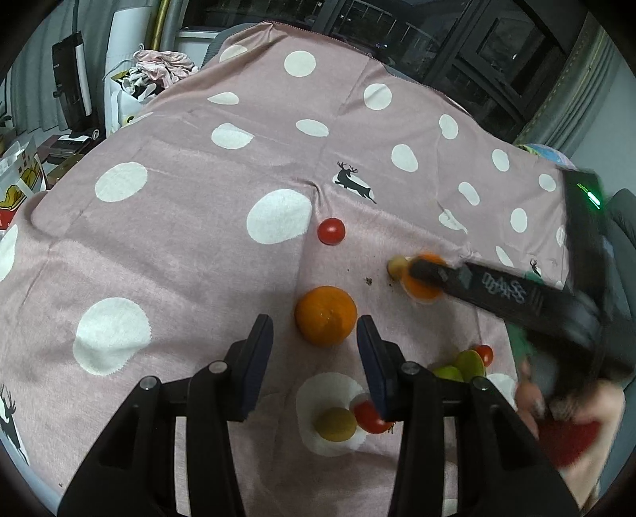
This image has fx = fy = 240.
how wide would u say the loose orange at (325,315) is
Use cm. 4.5
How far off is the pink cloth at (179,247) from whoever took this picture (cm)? 18.8
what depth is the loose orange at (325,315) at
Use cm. 16.3
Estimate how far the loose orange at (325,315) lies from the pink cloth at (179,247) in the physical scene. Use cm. 13.7
